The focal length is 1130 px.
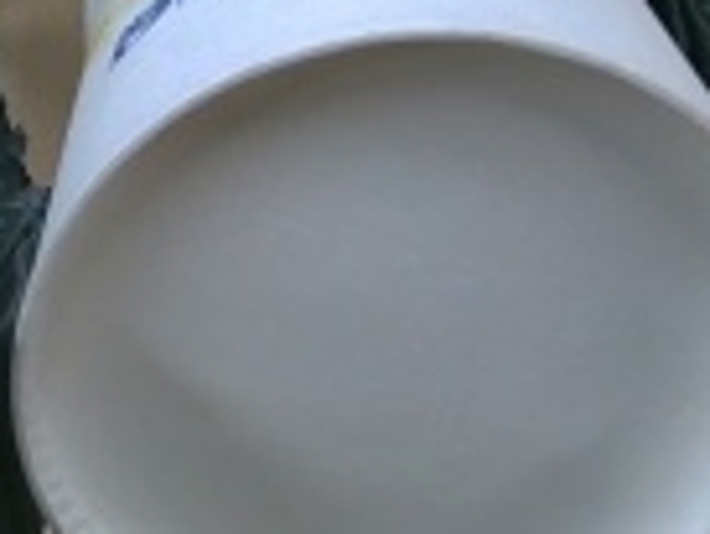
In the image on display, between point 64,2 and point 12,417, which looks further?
point 64,2

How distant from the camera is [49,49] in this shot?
0.353m

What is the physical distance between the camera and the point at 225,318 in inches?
2.94

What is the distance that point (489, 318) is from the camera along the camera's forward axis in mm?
76

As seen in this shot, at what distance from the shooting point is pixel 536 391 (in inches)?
3.10

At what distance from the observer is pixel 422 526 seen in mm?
82

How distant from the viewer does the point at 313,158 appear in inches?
2.77

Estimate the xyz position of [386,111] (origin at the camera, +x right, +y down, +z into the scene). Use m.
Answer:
(0.002, -0.010, 0.069)

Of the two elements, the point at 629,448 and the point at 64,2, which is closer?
the point at 629,448

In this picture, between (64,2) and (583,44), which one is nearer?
(583,44)

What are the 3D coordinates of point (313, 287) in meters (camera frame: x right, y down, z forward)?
(-0.003, 0.001, 0.074)

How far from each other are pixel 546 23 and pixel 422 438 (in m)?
0.030

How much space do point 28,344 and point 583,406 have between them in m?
0.038

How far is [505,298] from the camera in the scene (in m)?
0.076

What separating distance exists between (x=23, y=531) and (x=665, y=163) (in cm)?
5.1

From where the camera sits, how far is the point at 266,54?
0.219ft

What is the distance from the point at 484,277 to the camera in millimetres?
75

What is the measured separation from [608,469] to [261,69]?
0.038m

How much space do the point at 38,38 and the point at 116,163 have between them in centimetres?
30.9

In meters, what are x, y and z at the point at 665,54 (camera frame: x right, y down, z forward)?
(0.020, -0.014, 0.075)
